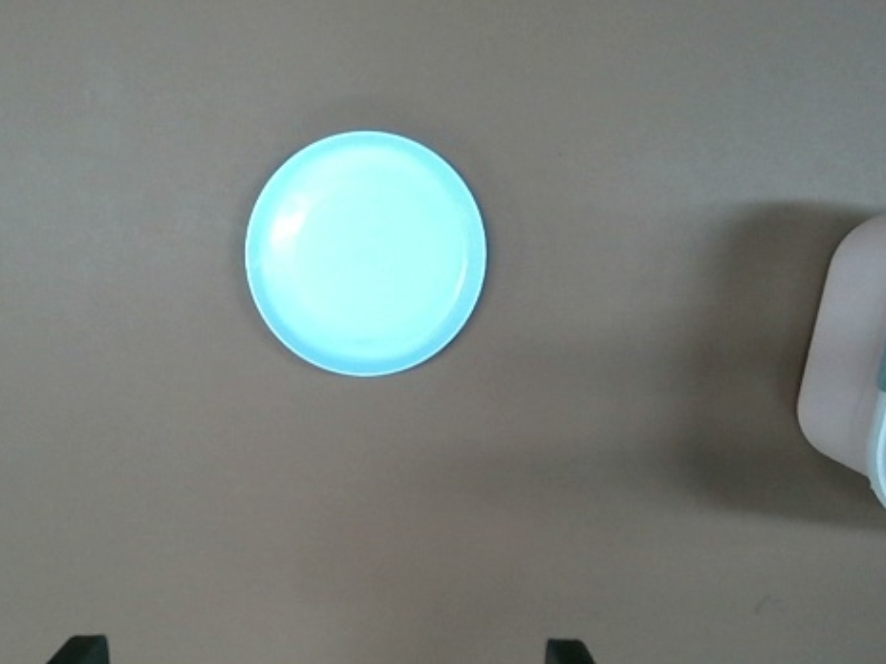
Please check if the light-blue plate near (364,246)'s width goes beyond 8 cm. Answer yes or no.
Yes
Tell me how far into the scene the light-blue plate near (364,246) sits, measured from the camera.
The depth is 58.1 cm.
